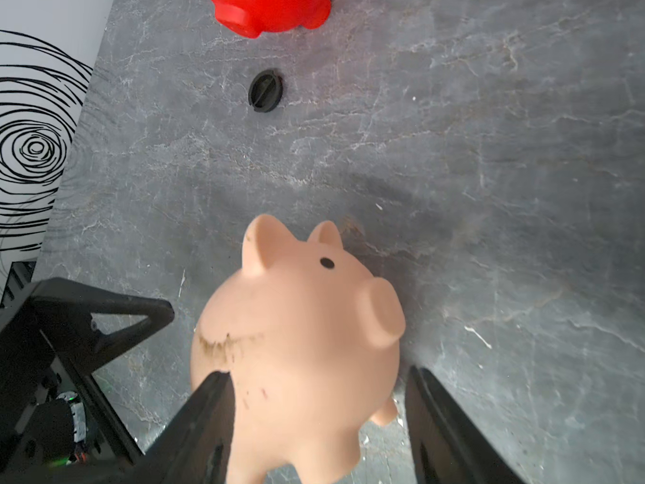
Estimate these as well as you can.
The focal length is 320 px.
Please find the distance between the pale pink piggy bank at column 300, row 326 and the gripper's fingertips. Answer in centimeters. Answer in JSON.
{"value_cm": 3.9}
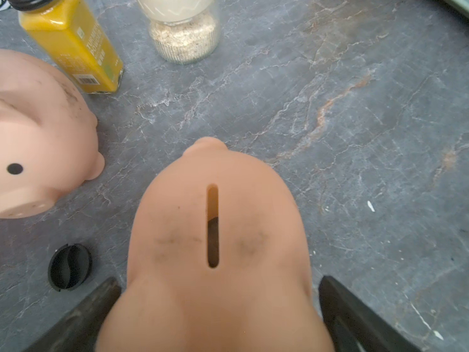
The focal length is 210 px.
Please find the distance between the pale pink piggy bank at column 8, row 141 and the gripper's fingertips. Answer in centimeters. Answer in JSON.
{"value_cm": 14.6}
